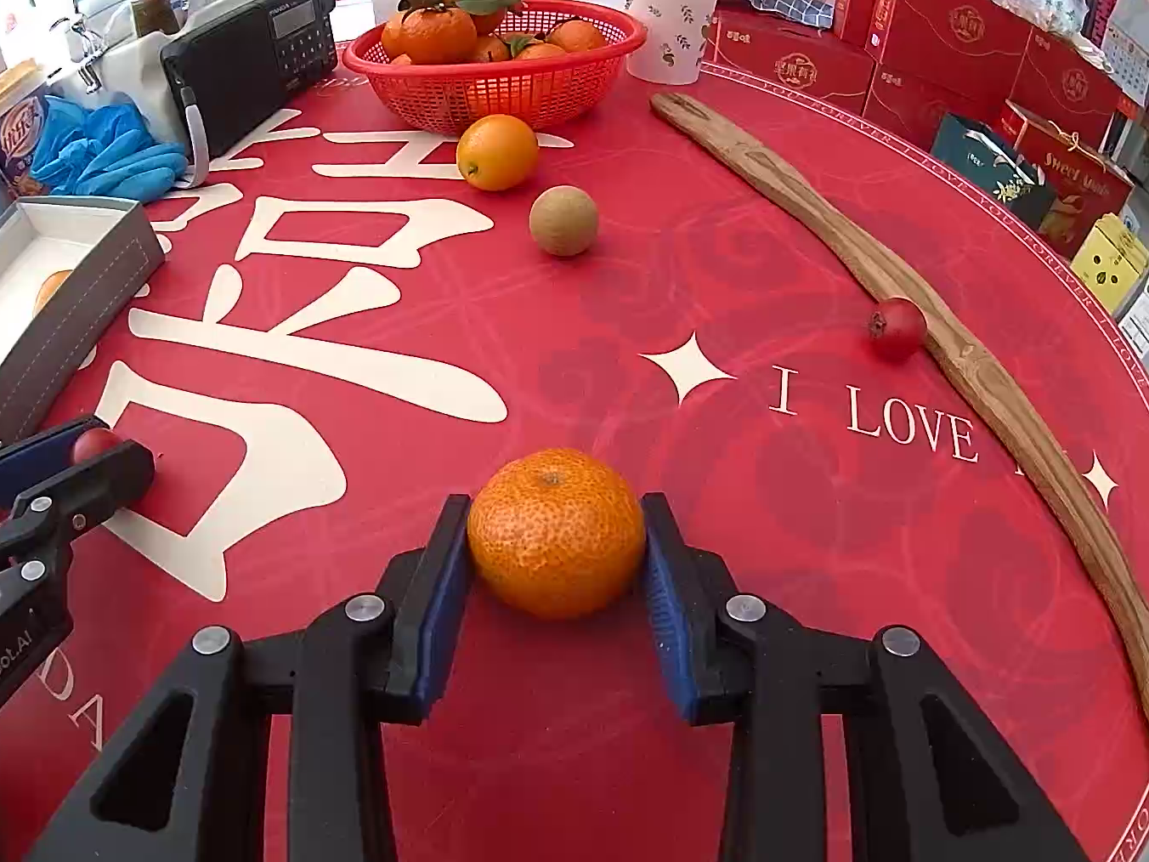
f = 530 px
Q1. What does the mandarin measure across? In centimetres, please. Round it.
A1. 3 cm

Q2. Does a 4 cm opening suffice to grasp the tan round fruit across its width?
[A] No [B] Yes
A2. B

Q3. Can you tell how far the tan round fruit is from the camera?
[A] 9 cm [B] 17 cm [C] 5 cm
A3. B

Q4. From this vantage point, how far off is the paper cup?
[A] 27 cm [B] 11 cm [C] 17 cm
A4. A

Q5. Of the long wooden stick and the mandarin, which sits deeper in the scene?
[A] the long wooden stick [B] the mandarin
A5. A

